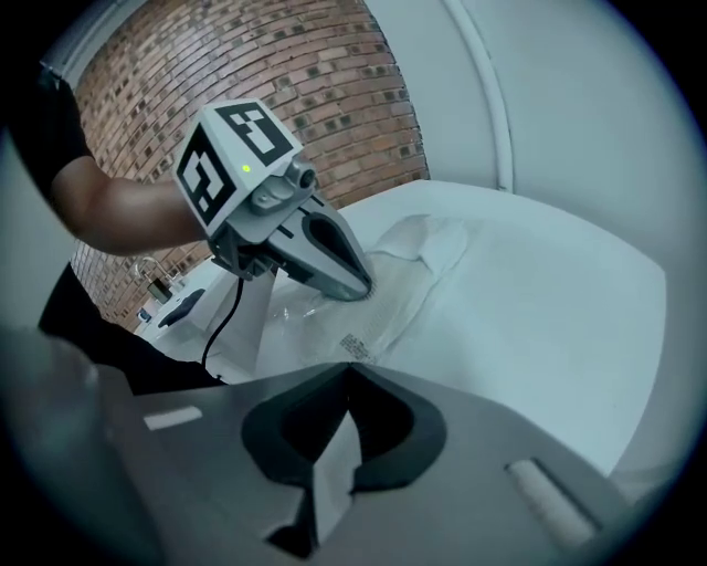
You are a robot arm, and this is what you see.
camera depth of the surface at column 436, row 215: 32 centimetres
camera depth of the surface at column 389, row 136: 56 centimetres
camera depth of the surface at column 470, row 160: 42 centimetres
